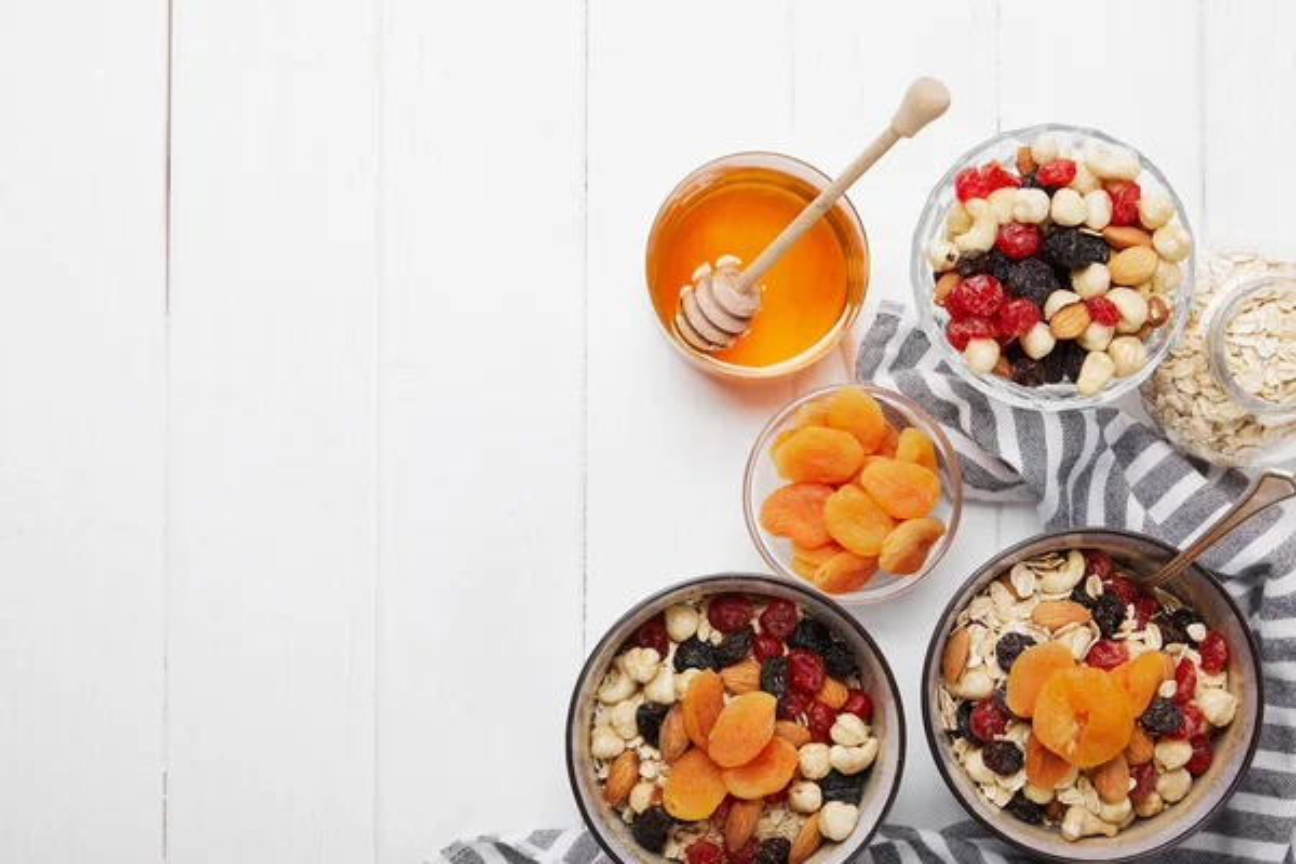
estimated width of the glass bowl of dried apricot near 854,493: 92mm
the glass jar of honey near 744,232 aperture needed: 96mm
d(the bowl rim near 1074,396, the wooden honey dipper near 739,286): 146mm
